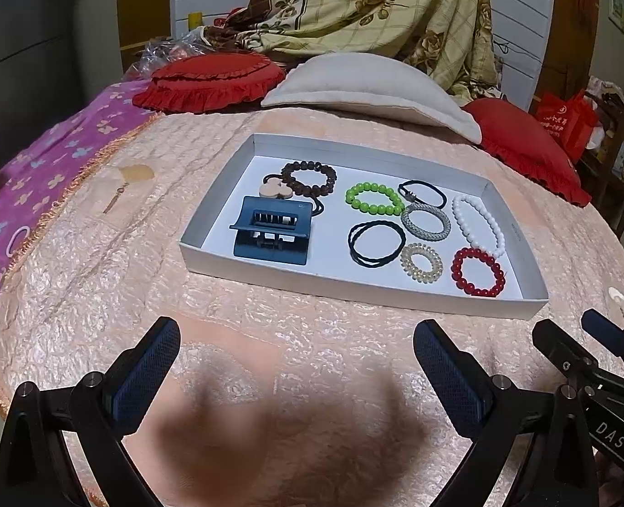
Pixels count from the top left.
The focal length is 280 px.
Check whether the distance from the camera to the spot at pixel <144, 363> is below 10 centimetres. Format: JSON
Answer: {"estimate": true}
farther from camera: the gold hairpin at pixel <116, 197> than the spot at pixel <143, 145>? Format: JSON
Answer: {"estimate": false}
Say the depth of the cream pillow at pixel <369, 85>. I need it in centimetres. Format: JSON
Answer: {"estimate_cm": 44.5}
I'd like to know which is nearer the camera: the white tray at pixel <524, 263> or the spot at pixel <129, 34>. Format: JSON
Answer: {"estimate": "white tray at pixel <524, 263>"}
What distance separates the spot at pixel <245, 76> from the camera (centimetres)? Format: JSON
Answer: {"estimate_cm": 45.8}
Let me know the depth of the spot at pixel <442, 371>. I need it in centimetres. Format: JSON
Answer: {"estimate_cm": 8.3}
